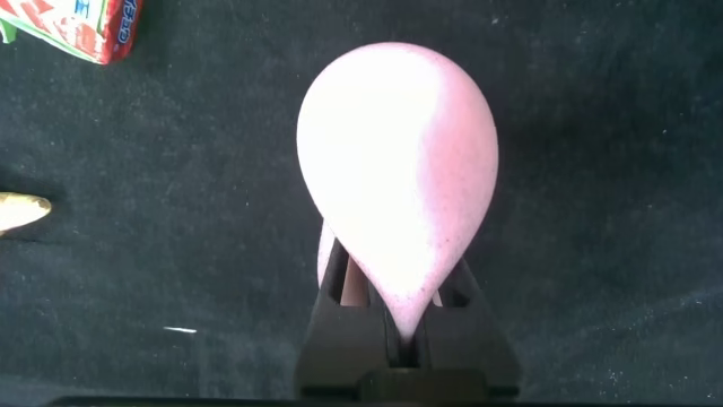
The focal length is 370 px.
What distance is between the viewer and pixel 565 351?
17.0 centimetres

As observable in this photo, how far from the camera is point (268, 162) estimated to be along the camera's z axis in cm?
12.7

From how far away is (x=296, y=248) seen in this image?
146 millimetres

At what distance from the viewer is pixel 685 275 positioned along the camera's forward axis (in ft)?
0.471

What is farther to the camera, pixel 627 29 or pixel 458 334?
pixel 627 29

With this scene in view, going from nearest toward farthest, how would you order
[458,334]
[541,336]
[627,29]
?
[458,334] → [627,29] → [541,336]

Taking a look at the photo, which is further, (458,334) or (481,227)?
(481,227)

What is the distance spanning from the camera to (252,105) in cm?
11.7

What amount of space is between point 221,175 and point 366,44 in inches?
2.64

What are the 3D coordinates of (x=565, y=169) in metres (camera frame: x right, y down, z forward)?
(0.069, -0.013, 0.123)

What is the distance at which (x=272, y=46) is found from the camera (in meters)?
0.107

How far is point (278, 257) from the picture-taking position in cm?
14.9

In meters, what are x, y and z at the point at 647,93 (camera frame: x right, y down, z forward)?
(0.086, -0.034, 0.109)

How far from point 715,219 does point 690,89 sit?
54 millimetres

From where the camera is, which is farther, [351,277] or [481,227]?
[481,227]

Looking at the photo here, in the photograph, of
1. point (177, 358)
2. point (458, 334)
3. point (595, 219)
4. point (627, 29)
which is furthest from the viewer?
point (177, 358)

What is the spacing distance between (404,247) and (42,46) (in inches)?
4.89

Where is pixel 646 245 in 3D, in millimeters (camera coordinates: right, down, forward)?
(109, 14, 137)

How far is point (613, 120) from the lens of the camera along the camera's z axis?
0.372 ft

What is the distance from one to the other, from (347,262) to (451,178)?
0.035 metres

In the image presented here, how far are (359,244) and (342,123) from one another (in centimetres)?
3.0

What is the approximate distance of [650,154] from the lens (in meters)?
0.118

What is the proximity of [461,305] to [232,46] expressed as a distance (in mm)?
96
